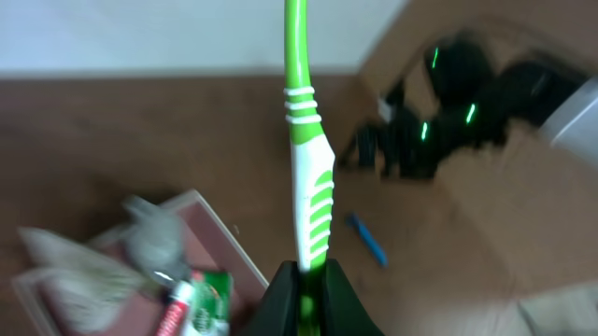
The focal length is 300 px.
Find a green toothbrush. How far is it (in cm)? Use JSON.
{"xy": [312, 153], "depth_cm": 8.1}
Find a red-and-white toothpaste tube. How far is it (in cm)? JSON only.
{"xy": [183, 292], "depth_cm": 38.1}
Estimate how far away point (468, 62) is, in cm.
33.6
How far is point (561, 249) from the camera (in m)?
0.709
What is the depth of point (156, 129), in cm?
53.0
